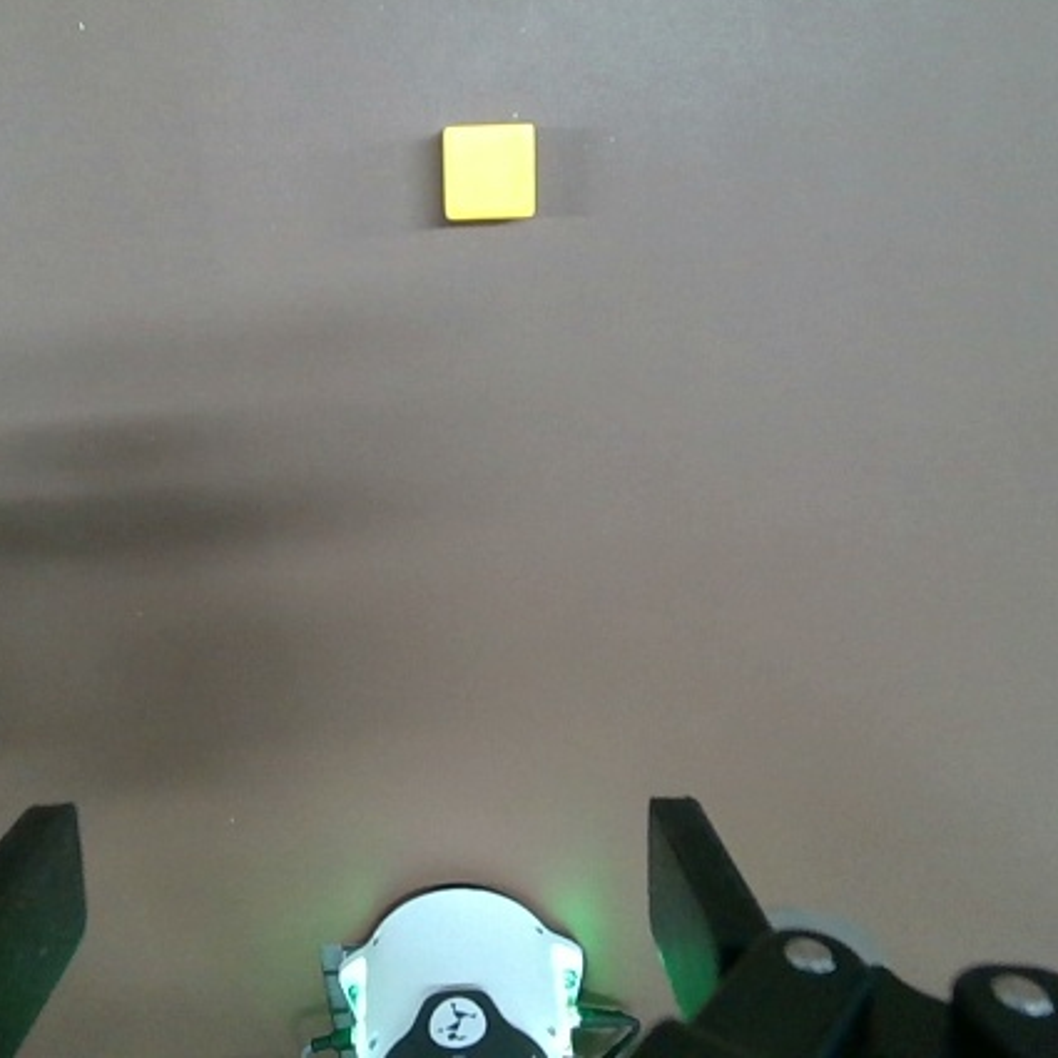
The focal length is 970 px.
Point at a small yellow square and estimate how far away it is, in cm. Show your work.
Position in the image: (486, 155)
Opposite edges: (489, 125), (489, 220)
Span in pixels = 220 − 125 = 95 px
True span ≈ 5.3 cm
Depth = focal length × true span ÷ span in pixels = 970 × 5.3 ÷ 95 = 54.1 cm
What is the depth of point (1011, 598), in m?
0.652
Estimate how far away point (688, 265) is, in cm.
58.8
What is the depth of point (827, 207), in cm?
57.6
